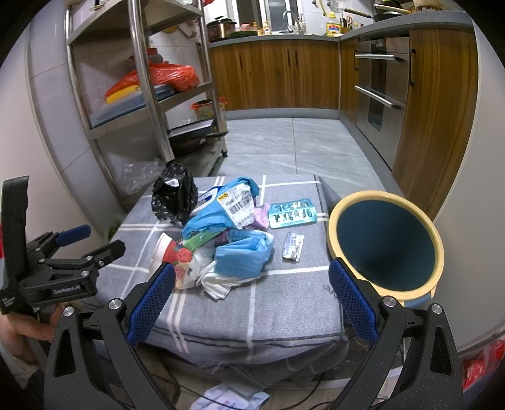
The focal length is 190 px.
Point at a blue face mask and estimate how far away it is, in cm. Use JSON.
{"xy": [243, 258], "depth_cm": 27.7}
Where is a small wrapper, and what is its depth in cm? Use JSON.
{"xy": [293, 248], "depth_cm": 32.5}
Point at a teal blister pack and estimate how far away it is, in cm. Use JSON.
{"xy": [291, 213], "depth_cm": 39.3}
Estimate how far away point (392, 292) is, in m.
0.210
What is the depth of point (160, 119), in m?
0.468
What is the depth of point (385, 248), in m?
0.418
